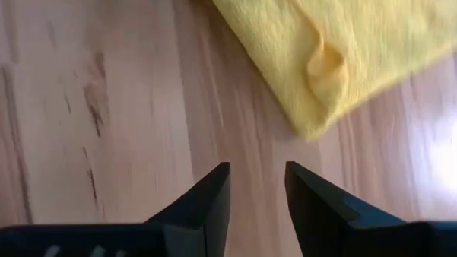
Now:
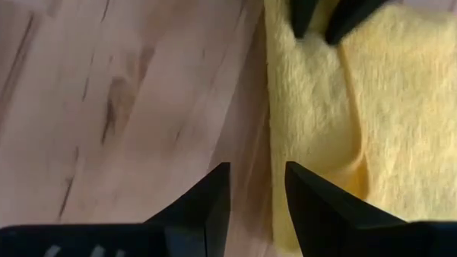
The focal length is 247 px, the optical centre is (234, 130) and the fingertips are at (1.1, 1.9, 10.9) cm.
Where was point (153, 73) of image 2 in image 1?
[112, 69]
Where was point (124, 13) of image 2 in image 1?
[67, 35]
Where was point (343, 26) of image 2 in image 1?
out of view
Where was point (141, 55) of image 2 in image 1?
[95, 59]
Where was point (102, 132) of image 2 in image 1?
[95, 128]
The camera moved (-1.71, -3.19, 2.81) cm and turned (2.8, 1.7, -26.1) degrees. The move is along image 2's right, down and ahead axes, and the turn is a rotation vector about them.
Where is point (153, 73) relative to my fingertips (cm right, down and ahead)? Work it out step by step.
Same point in image 1: (112, 69)
Lens distortion: small
With the camera's turn undone = (112, 69) rotated by (-2.8, -1.7, 26.1) degrees = (142, 32)
Disparity in y = 32 − 73 = -41 px
Pixels from centre = 32 − 130 = -98 px
Depth = (focal length × move down − pixels from centre × move ahead) ÷ disparity = (247 × (-3.19) − (-98) × 2.81) ÷ (-41) = (-787.93 − (-275.38)) ÷ (-41) = -512.55 ÷ (-41) = 12.5 cm
Right of the camera = (x − centre x) × depth ÷ focal length = (153 − 234) × 12.5 ÷ 247 = -4.1 cm
Down from the camera = (y − centre y) × depth ÷ focal length = (73 − 130) × 12.5 ÷ 247 = -2.9 cm
Offset = (right, down, depth) − fingertips = (-4.1, -2.9, 12.5) − (1.1, 1.9, 10.9) = (-5.2, -4.8, 1.6) cm
Between the fingers? no
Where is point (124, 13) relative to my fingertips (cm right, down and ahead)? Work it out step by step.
Same point in image 1: (67, 35)
Lens distortion: small
With the camera's turn undone = (67, 35) rotated by (-2.8, -1.7, 26.1) degrees = (117, -18)
Disparity in y = -18 − 13 = -31 px
Pixels from centre = -18 − 130 = -148 px
Depth = (focal length × move down − pixels from centre × move ahead) ÷ disparity = (247 × (-3.19) − (-148) × 2.81) ÷ (-31) = (-787.93 − (-415.88)) ÷ (-31) = -372.05 ÷ (-31) = 12.0 cm
Right of the camera = (x − centre x) × depth ÷ focal length = (124 − 234) × 12.0 ÷ 247 = -5.3 cm
Down from the camera = (y − centre y) × depth ÷ focal length = (13 − 130) × 12.0 ÷ 247 = -5.7 cm
Offset = (right, down, depth) − fingertips = (-5.3, -5.7, 12.0) − (1.1, 1.9, 10.9) = (-6.4, -7.6, 1.1) cm
Between the fingers? no
